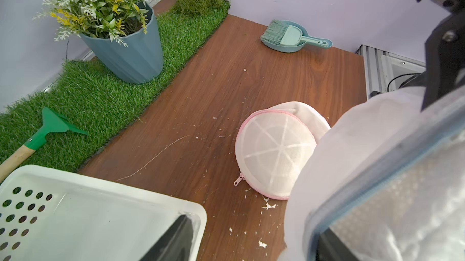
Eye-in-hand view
How far off are the gripper fingertips from the round pink-trimmed pouch in centimetres? Estimated at 22.1 cm.
